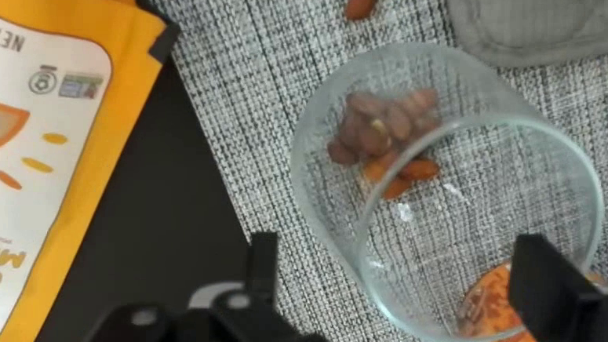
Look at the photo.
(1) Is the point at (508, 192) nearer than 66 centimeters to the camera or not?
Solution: yes
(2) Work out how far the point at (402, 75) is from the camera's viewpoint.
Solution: 24.4 centimeters
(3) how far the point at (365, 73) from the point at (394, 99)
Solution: 1.6 centimeters
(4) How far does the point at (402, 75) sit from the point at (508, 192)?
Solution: 8.4 centimeters
